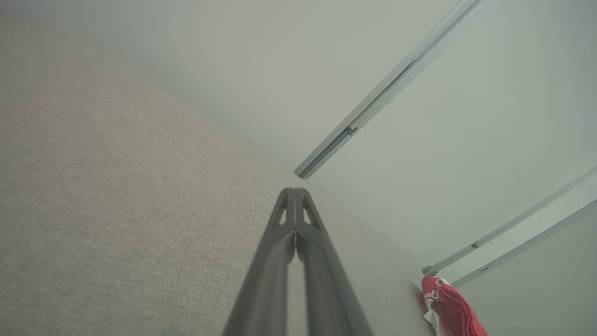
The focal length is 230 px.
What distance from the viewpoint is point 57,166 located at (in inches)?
6.99

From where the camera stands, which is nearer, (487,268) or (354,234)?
(354,234)

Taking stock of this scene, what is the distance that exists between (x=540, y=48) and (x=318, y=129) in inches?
28.87

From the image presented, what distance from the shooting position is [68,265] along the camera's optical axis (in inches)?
5.63

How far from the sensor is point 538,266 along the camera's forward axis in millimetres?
920

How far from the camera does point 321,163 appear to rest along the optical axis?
2.776ft

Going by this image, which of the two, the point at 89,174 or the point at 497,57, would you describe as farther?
the point at 497,57

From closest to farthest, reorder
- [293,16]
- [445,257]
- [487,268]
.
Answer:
[293,16] < [487,268] < [445,257]

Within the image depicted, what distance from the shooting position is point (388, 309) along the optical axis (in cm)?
36.5

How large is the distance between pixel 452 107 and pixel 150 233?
898 millimetres

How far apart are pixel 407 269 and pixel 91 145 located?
2.126 feet

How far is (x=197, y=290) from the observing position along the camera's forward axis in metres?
0.189

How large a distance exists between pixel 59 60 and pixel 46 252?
265mm

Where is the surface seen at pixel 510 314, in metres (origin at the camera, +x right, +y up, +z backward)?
(0.888, -0.587, -0.906)

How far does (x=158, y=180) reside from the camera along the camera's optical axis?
235mm

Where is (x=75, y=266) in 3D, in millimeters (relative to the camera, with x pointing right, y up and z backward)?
(-150, -61, -145)

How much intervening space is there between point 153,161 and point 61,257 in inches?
5.01

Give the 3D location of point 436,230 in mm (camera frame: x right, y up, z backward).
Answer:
(670, -266, -1096)

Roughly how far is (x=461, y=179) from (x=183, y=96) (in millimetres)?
1070

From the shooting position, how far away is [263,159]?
447mm

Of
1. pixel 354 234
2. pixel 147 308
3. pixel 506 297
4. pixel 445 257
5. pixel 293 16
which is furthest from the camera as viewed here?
pixel 445 257

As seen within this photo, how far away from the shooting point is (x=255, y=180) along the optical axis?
0.362 m
